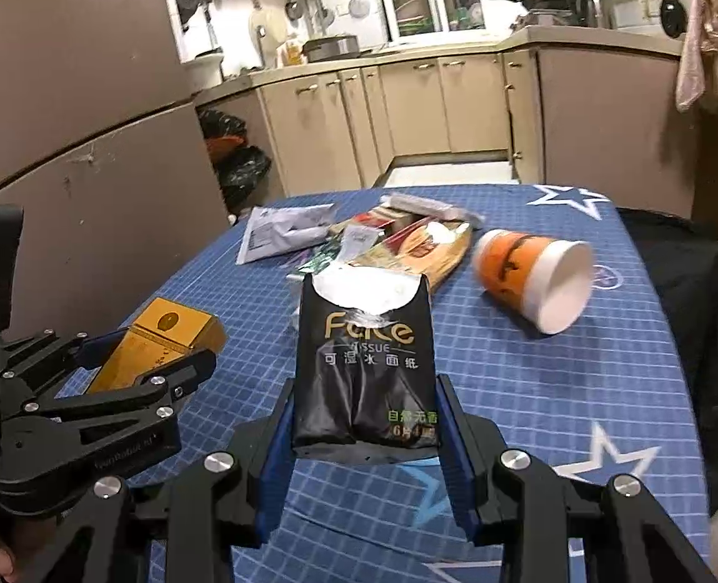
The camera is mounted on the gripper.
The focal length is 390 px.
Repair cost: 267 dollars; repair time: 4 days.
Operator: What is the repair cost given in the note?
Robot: 267 dollars
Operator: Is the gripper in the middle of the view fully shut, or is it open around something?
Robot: It is open around something, with its jaws on either side of a black pack.
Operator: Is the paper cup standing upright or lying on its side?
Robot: The paper cup is lying on its side.
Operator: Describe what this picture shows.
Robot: Black robot grippers hold a black tissue pack and a yellow-orange box over a blue checked surface with stars, with a paper cup and several packets behind them and kitchen cabinets in the background.
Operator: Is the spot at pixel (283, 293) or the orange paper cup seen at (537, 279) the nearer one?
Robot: The orange paper cup seen at (537, 279)
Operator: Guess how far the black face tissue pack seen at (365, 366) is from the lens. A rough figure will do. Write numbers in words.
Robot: Ten centimetres
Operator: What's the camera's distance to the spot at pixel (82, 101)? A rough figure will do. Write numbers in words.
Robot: Forty-five centimetres
